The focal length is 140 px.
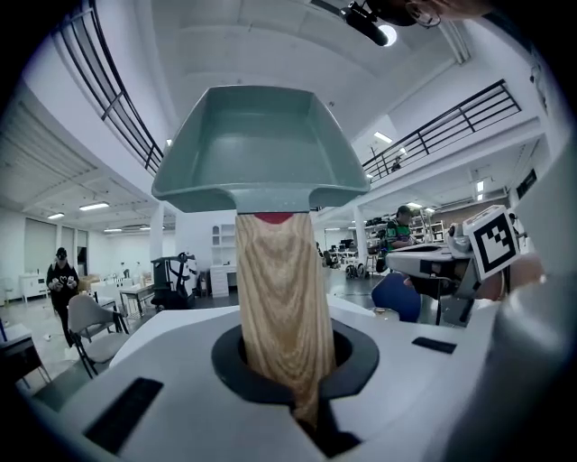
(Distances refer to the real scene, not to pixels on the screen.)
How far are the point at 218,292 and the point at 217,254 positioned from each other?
1.012 metres

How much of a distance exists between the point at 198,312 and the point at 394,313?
4.486 feet

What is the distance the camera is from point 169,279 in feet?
6.694

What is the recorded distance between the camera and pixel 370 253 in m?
3.383

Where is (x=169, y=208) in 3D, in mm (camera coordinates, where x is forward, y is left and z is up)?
(2892, 3120, 631)

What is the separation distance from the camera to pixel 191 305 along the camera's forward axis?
2.212 m

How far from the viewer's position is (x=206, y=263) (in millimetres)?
3296

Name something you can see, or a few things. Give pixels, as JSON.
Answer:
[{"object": "pan handle", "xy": [275, 298]}]

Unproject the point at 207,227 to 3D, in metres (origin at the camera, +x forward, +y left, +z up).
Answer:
(3.448, 2.203, 0.137)

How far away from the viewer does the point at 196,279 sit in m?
2.956

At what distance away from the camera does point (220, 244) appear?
3.438 m

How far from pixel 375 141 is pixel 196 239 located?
7838 mm

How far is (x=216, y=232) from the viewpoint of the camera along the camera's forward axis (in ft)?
11.380

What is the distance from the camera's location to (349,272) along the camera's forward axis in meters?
3.820

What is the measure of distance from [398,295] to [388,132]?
6.610m
